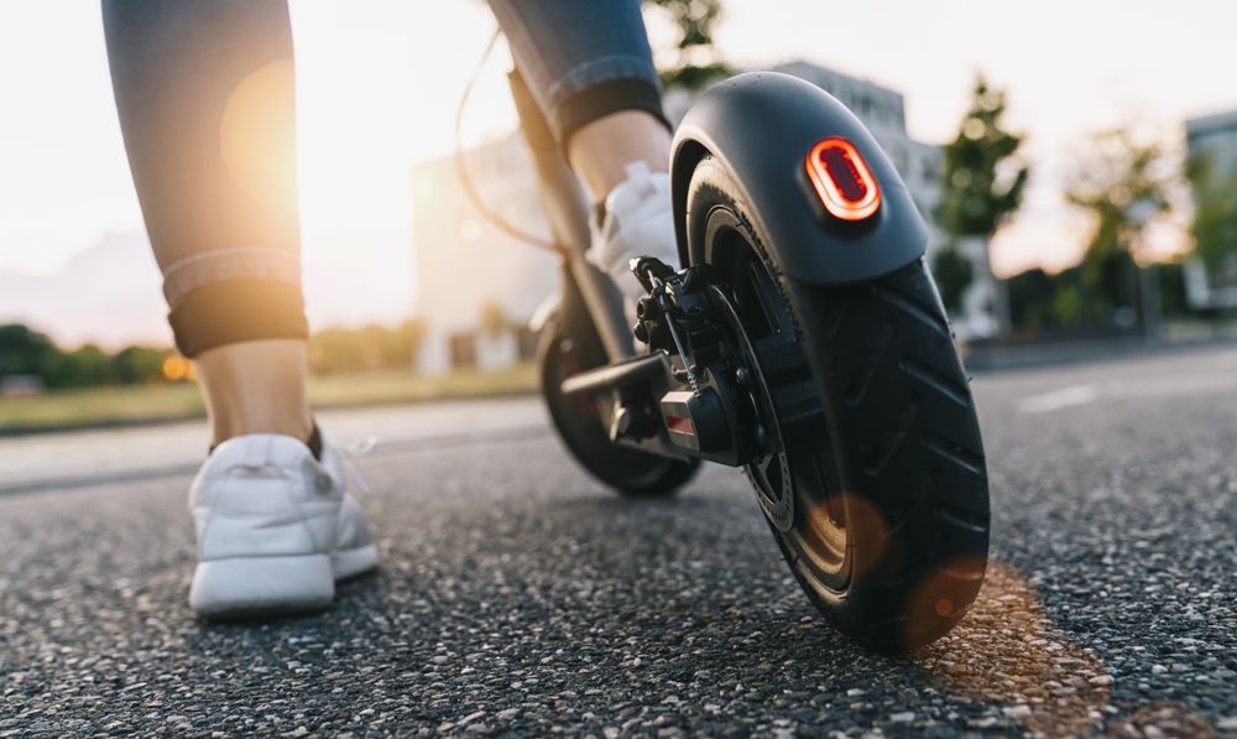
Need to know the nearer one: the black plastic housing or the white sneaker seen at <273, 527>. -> black plastic housing
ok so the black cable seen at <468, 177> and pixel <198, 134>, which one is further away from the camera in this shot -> black cable seen at <468, 177>
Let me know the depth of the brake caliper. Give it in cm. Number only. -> 72.2
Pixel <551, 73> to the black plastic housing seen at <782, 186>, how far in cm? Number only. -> 24.7
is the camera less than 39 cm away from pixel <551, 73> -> no
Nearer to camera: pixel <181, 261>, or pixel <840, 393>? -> pixel <840, 393>
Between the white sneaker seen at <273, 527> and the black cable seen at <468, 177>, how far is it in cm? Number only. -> 38.0
